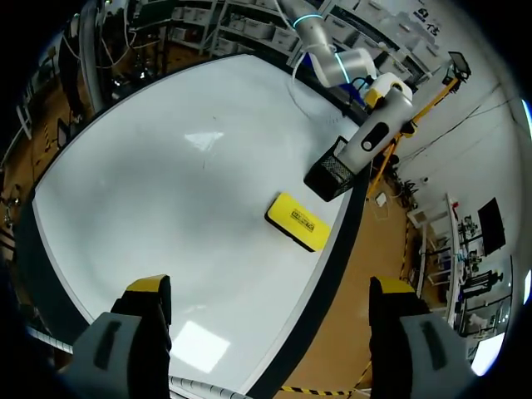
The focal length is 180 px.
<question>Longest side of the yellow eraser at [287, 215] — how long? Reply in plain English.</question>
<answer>I'd guess 11.0 centimetres.</answer>
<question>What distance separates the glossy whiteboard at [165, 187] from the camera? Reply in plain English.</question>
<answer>Its depth is about 24.1 centimetres.</answer>
